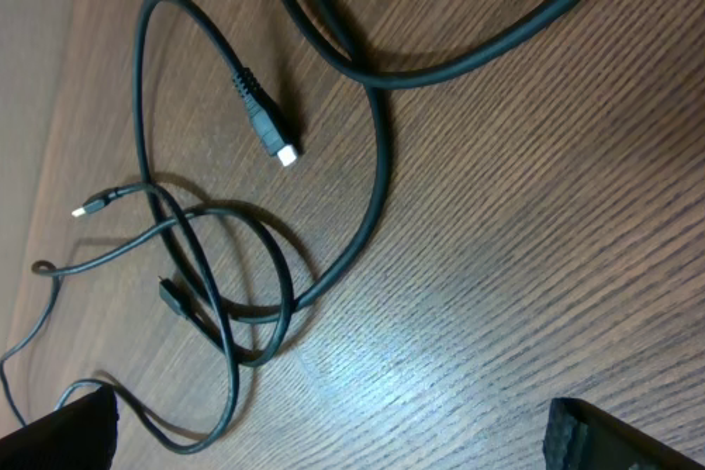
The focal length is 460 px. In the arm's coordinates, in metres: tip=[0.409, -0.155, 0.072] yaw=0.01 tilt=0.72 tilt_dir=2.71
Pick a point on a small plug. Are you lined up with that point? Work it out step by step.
Small plug: pixel (266, 118)
Where the gripper would land if lowered straight down: (488, 326)
Offset right in the picture ≈ -0.099 m
Offset up in the picture ≈ 0.077 m
Picture right, in the arm's axes = (cos(yaw), sin(yaw)) = (cos(0.01), sin(0.01)) = (1.000, 0.010)
Picture up, in the arm's axes = (-sin(yaw), cos(yaw)) = (-0.010, 1.000)
Move = offset right × picture right + offset up × picture up = -0.099 × (1.000, 0.010) + 0.077 × (-0.010, 1.000) = (-0.100, 0.076) m
Goal = tip + move = (0.409, -0.155) + (-0.100, 0.076) = (0.309, -0.079) m
Length of the move = √((-0.100)² + 0.076²) = 0.126 m
Lined up (within 0.02 m)? 0.126 ≥ 0.02, so no
